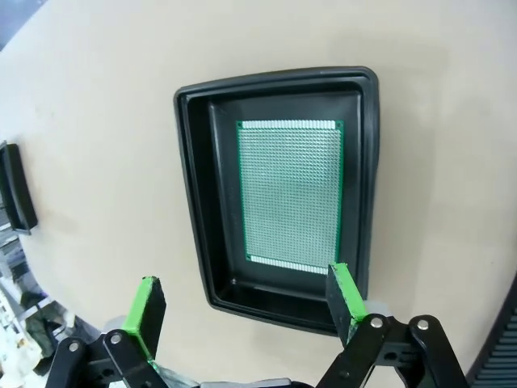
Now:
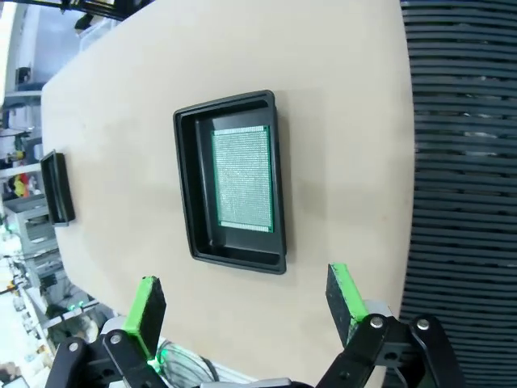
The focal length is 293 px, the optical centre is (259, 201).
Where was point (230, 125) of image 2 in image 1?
[274, 116]
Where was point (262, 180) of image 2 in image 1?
[327, 202]
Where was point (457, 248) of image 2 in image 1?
out of view
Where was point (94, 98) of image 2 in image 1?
[50, 70]
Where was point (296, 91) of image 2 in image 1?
[393, 72]
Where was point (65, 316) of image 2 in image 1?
[41, 304]
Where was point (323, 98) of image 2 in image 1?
[436, 89]
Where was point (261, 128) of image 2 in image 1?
[331, 124]
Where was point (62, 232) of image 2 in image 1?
[25, 239]
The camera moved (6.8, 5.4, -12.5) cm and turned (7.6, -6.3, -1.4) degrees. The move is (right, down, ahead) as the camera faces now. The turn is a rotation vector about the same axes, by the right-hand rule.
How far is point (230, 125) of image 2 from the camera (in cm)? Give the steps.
Match in image 1: (274, 116)
Lens distortion: small
With the camera's turn undone = (274, 116) rotated by (-7.6, 6.3, 1.4) degrees = (307, 157)
Parallax in x = 307 - 230 = 77 px
Pixels from centre = 307 - 259 = 48 px
Depth = (focal length × move right - pixels from centre × move ahead) / parallax = (293 × 6.8 - 48 × (-12.5)) / 77 = (1992.4 - (-600)) / 77 = 2592.4 / 77 = 33.7 cm
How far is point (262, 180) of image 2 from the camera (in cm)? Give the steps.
Match in image 1: (327, 202)
Lens distortion: small
With the camera's turn undone = (327, 202) rotated by (-7.6, 6.3, 1.4) degrees = (362, 244)
Parallax in x = 362 - 262 = 100 px
Pixels from centre = 362 - 259 = 103 px
Depth = (focal length × move right - pixels from centre × move ahead) / parallax = (293 × 6.8 - 103 × (-12.5)) / 100 = (1992.4 - (-1287.5)) / 100 = 3279.9 / 100 = 32.8 cm
